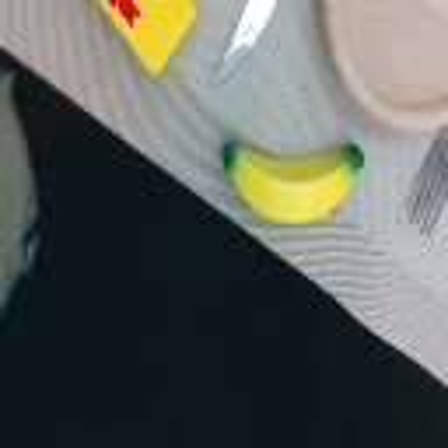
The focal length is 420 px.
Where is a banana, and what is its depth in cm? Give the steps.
Pixel: (292, 180)
Opposite edges: (235, 183), (347, 186)
Span in pixels = √((347 - 235)² + (186 - 183)²) = 112 px
Physical span ≈ 7.3 cm
Depth = focal length · physical span / span in pixels = 420 · 7.3 / 112 = 27.4 cm
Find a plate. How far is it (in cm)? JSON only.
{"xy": [393, 61], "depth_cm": 26.3}
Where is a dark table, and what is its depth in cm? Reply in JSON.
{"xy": [159, 334], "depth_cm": 32.3}
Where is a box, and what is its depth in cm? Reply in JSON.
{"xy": [145, 26], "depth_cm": 24.9}
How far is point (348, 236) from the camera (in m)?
0.30
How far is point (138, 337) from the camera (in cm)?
32.4
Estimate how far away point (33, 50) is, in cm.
26.0
